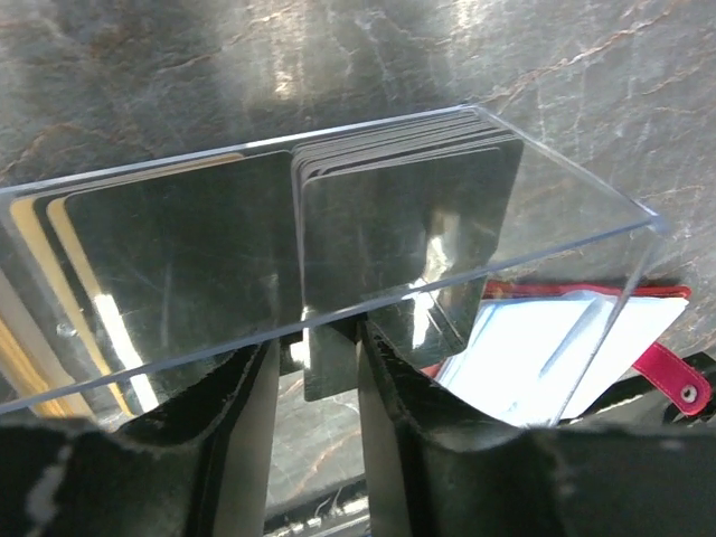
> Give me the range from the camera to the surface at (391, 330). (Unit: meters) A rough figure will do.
In this image, the depth of the surface at (391, 330) is roughly 0.16 meters.
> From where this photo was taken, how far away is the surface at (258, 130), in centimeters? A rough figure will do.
The estimated depth of the surface at (258, 130) from the camera is 12 centimeters.
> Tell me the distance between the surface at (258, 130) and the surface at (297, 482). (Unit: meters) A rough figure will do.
The Euclidean distance from the surface at (258, 130) to the surface at (297, 482) measures 0.19 meters.
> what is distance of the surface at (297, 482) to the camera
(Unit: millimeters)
The camera is separated from the surface at (297, 482) by 248 millimeters.
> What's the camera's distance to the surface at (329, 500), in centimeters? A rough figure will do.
From where the picture was taken, the surface at (329, 500) is about 28 centimeters away.
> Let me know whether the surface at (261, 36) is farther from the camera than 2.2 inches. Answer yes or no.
Yes
